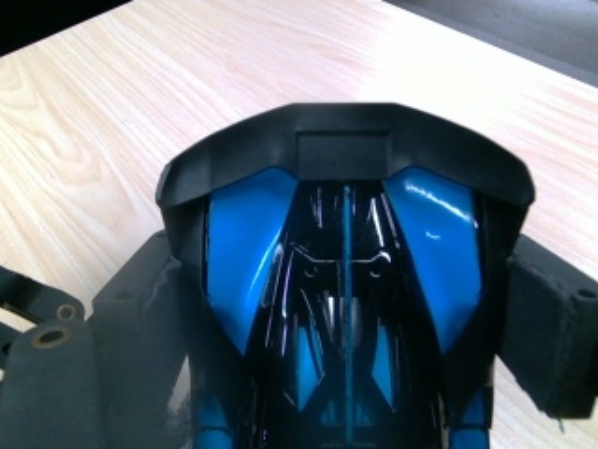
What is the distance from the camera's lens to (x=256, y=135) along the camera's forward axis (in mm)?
75

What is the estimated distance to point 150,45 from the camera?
1.343 feet

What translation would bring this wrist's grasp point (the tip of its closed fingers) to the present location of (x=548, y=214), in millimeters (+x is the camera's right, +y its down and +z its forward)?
(153, -13, 150)

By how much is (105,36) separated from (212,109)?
18.4 cm

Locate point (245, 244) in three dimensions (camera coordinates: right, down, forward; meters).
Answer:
(-0.010, 0.004, 0.077)

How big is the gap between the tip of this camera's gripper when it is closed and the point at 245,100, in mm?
269

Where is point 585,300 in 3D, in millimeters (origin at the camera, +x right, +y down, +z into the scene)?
(45, 12, 63)

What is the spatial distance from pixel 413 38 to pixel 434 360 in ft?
1.26

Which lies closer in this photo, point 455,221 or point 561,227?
point 455,221

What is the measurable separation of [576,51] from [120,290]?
1833 mm

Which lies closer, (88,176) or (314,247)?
(314,247)

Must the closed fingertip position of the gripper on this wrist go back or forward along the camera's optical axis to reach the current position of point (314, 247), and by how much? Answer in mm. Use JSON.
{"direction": "back", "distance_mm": 35}

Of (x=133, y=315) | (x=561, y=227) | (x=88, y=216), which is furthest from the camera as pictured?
(x=88, y=216)

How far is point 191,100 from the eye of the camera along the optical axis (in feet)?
1.16

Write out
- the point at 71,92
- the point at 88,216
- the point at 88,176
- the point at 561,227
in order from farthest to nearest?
the point at 71,92 > the point at 88,176 > the point at 88,216 > the point at 561,227

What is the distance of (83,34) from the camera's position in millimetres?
432

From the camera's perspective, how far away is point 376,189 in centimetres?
7.6

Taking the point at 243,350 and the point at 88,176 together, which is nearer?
the point at 243,350

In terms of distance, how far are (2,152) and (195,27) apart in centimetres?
22.2

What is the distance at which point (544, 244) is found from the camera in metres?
0.25

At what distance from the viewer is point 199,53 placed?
39.7 centimetres

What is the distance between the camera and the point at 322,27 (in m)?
0.41

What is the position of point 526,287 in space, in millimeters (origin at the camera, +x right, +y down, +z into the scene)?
(42, 11, 74)

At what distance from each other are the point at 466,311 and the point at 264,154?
1.88 inches

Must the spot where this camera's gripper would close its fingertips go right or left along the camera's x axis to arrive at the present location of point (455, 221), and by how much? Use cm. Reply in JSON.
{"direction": "right", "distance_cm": 2.1}

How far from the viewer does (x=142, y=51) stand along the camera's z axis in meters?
0.40

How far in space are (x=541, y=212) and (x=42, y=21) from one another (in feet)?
2.27
